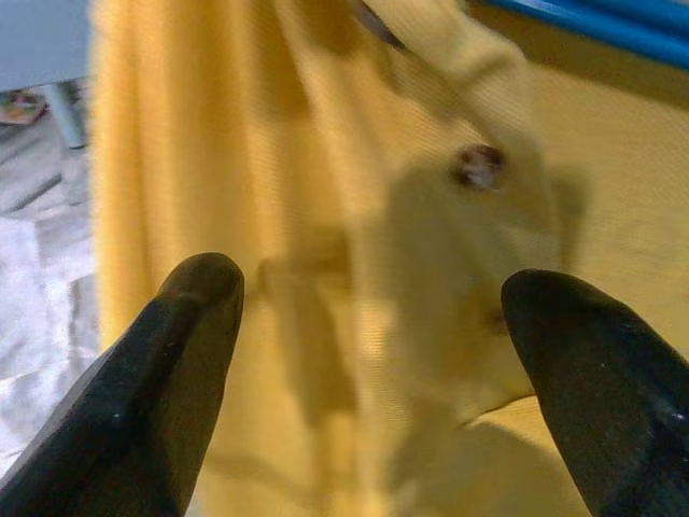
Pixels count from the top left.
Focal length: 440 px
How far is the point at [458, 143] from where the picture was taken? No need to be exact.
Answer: About 97 mm.
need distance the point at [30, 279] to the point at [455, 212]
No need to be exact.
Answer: About 1183 mm.
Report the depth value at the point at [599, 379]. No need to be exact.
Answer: About 68 mm.
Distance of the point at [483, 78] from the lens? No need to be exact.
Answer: About 85 mm.
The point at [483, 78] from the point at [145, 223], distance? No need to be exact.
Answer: About 83 mm.
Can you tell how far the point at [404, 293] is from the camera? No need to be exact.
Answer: About 104 mm.
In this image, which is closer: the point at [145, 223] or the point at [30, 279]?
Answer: The point at [145, 223].
